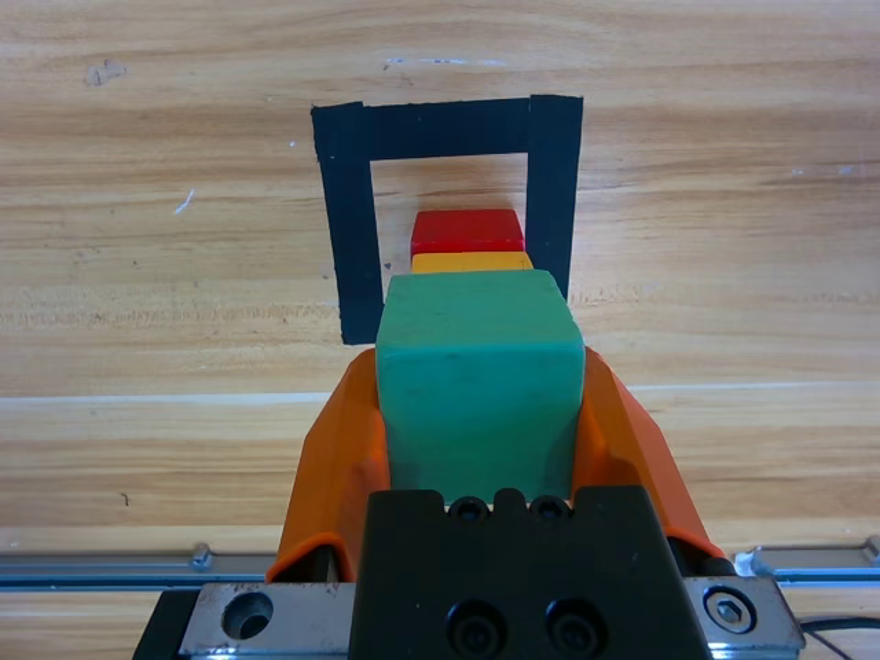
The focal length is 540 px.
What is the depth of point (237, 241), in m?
0.230
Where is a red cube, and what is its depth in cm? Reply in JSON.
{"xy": [487, 230], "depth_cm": 19.8}
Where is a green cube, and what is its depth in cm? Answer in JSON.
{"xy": [481, 354], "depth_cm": 10.2}
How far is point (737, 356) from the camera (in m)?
0.251
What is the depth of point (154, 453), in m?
0.287
